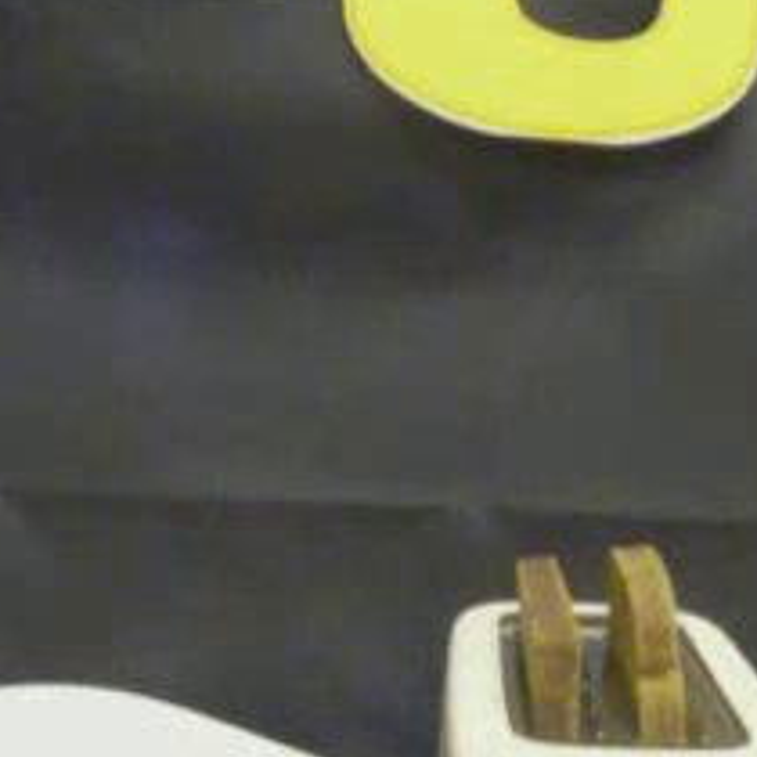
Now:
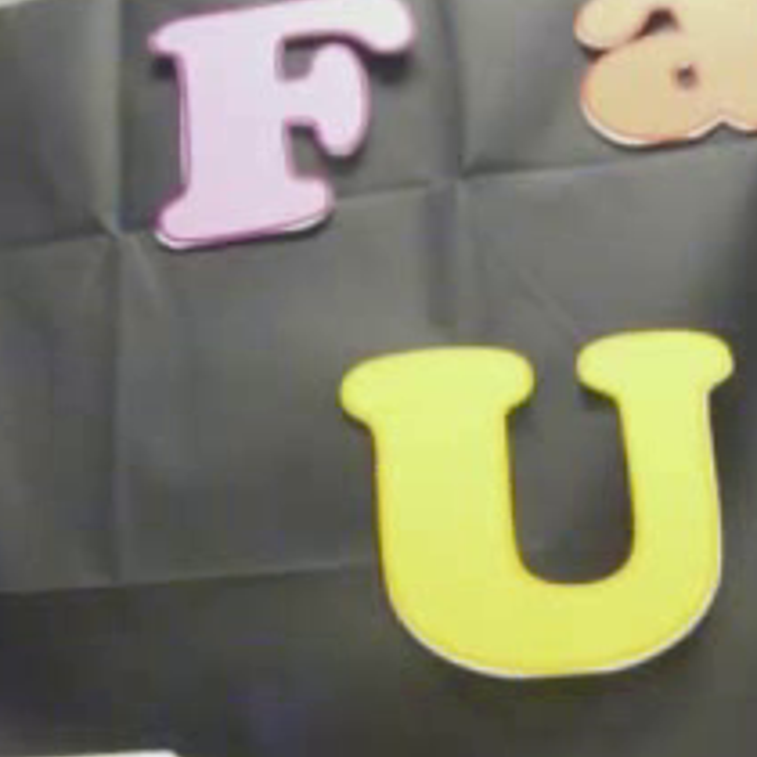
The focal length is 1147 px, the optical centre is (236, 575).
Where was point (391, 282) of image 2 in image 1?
out of view
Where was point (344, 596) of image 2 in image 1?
[284, 21]
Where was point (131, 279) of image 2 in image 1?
out of view
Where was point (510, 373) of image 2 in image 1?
out of view
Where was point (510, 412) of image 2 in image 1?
out of view
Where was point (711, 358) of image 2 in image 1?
out of view
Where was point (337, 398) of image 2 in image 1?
out of view
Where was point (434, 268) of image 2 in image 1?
out of view
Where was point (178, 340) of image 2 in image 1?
out of view
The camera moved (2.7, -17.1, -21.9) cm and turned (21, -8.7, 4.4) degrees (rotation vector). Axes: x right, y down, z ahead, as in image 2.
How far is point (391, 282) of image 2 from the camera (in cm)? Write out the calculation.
In image 1: out of view, so can't triangulate
Depth: about 107.9 cm
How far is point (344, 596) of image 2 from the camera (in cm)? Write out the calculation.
In image 1: (284, 21)
Lens distortion: too large to triangulate
Depth: about 102.4 cm
